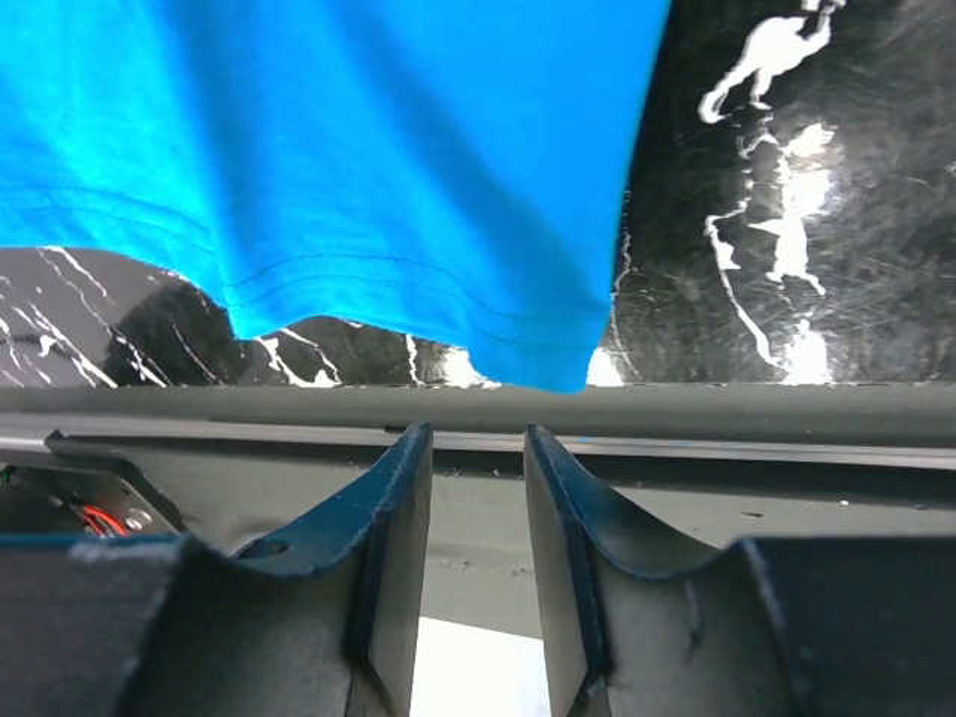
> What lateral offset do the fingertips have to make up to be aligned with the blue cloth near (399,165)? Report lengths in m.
0.017 m left
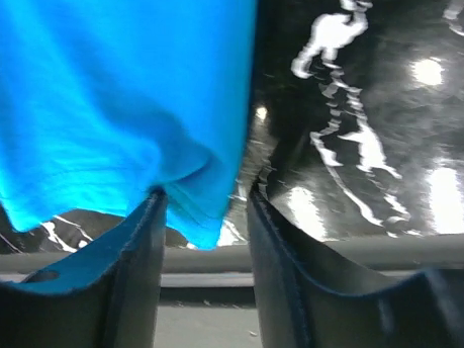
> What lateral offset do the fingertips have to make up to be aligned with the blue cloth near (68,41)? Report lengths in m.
0.043 m left
